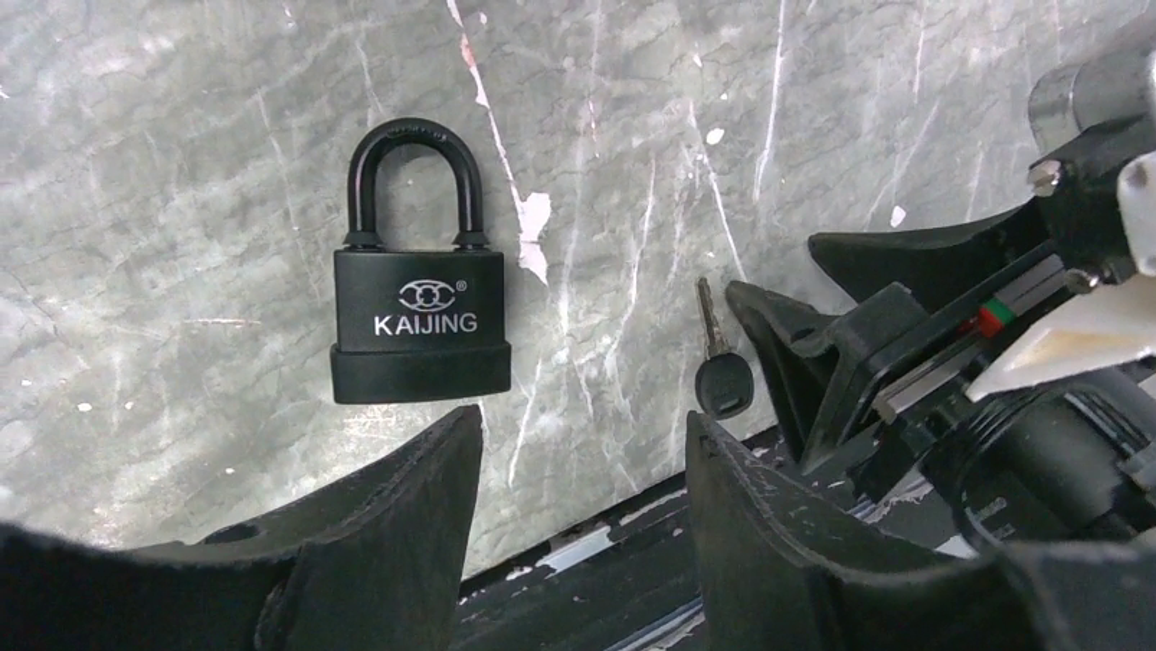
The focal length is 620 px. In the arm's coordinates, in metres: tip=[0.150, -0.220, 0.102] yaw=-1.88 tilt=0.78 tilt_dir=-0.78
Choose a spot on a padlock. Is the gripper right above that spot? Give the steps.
Padlock: at (421, 349)
Going straight down, the gripper lands at: (509, 363)
Gap right in the image ≈ -0.028 m
Gap up in the image ≈ 0.007 m
Image right, in the arm's axes = (cos(yaw), sin(yaw)) = (cos(-1.88), sin(-1.88)) = (-0.304, -0.953)
Image up, in the arm's axes = (-sin(yaw), cos(yaw)) = (0.953, -0.304)
Move = gap right × image right + gap up × image up = -0.028 × (-0.304, -0.953) + 0.007 × (0.953, -0.304) = (0.015, 0.025) m
Goal = tip + move = (0.150, -0.220) + (0.015, 0.025) = (0.165, -0.195) m
Distance to move = √(0.015² + 0.025²) = 0.029 m
Lined up (within 0.02 m)? 0.029 ≥ 0.02, so no
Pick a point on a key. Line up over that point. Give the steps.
Key: at (723, 375)
Going straight down, the gripper lands at: (509, 363)
Gap right in the image ≈ 0.100 m
Gap up in the image ≈ -0.018 m
Image right, in the arm's axes = (cos(yaw), sin(yaw)) = (cos(-1.88), sin(-1.88)) = (-0.304, -0.953)
Image up, in the arm's axes = (-sin(yaw), cos(yaw)) = (0.953, -0.304)
Move = gap right × image right + gap up × image up = 0.100 × (-0.304, -0.953) + (-0.018) × (0.953, -0.304) = (-0.048, -0.090) m
Goal = tip + move = (0.150, -0.220) + (-0.048, -0.090) = (0.102, -0.310) m
Distance to move = √((-0.048)² + (-0.090)²) = 0.102 m
Lined up before the move (within 0.02 m)? 0.102 ≥ 0.02, so no
